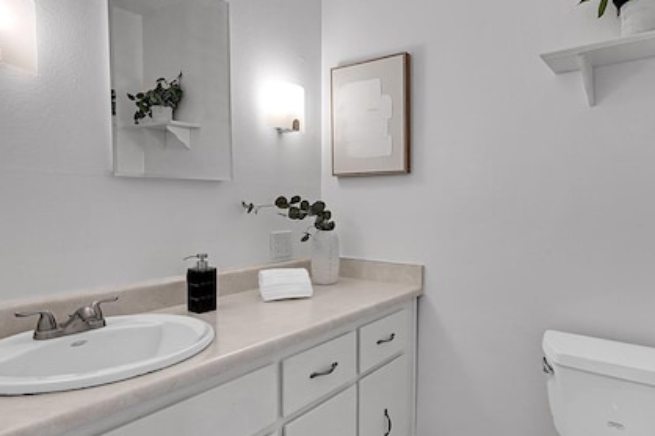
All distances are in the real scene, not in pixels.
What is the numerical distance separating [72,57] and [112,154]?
28 centimetres

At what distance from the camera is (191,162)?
5.08 feet

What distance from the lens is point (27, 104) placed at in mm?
1201

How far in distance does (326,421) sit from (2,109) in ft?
4.00

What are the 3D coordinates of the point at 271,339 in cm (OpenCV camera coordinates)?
(-13, 32, 107)

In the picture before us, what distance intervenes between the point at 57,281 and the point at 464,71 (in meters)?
1.55

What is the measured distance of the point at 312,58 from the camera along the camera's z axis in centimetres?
200

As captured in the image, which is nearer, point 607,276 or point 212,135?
point 607,276

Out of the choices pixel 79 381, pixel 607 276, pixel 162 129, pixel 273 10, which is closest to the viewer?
pixel 79 381

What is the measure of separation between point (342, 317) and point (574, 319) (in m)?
0.83

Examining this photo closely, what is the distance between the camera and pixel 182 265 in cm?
153

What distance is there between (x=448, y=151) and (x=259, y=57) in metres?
0.90

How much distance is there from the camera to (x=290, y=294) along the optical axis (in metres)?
1.51

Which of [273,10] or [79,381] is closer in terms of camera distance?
[79,381]

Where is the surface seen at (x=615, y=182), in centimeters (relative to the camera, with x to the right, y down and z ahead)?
(98, -12, 121)

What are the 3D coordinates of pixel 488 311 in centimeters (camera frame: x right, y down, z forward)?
(65, 38, 151)

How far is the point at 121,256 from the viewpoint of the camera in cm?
137

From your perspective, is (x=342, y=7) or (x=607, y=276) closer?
(x=607, y=276)

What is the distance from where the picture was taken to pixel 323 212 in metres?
1.78

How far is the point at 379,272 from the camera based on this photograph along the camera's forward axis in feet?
5.99

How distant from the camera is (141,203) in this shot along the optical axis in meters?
1.42

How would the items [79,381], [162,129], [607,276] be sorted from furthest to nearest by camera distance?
1. [162,129]
2. [607,276]
3. [79,381]

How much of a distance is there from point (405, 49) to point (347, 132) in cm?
45
